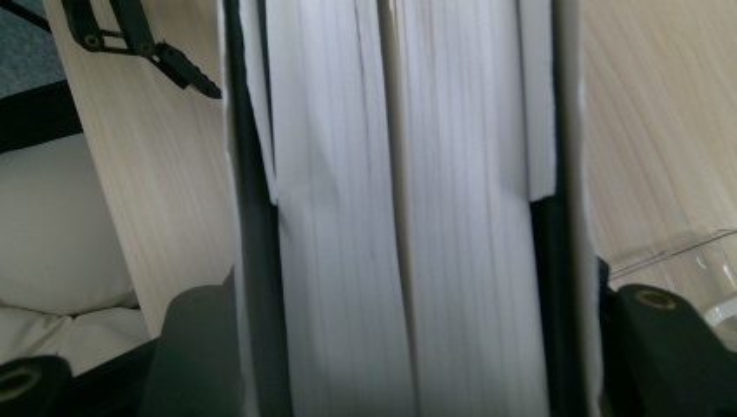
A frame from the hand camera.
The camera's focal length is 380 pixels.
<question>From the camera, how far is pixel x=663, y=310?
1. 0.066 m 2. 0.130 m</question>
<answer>1.</answer>
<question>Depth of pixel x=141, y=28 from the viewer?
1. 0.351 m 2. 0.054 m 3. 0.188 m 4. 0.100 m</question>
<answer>3.</answer>
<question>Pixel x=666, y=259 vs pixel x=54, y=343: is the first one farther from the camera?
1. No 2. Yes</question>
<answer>1.</answer>
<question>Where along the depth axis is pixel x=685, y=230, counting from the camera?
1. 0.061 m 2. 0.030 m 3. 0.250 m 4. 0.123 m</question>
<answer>3.</answer>
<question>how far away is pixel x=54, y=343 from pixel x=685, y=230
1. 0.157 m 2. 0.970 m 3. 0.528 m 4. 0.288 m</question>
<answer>3.</answer>
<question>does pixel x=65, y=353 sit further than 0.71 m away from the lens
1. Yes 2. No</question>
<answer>2.</answer>
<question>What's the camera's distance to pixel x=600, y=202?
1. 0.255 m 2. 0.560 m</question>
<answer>1.</answer>
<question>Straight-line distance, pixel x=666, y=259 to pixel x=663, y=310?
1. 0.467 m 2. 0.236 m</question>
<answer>2.</answer>
